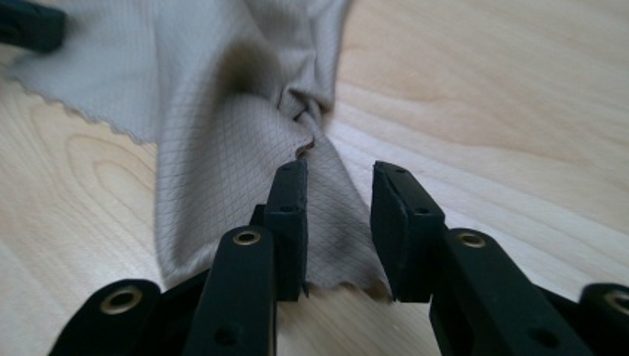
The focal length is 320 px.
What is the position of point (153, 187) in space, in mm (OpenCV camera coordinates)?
(-70, 4, 141)

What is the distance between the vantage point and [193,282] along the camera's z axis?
0.219ft

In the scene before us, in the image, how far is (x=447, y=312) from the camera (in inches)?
2.63

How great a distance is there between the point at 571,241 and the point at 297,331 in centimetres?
11.4

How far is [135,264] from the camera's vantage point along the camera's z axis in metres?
0.128

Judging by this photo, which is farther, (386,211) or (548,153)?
(548,153)

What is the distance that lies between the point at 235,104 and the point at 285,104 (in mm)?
22

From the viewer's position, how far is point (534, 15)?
0.574ft

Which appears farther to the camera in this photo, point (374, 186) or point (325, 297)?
point (325, 297)

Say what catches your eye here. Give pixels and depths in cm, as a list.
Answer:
- cloth (223, 184): 12.1 cm

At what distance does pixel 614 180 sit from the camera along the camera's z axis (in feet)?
0.451

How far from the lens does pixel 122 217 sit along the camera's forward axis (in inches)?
5.36

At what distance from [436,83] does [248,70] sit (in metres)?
0.091

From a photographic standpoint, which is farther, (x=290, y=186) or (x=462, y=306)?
(x=290, y=186)

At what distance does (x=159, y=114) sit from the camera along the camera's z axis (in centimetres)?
15.1

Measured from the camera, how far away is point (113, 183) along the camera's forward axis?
14.2cm

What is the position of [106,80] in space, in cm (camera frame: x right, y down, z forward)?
(-10.6, -4.9, 16.3)

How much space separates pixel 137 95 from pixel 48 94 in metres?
0.046
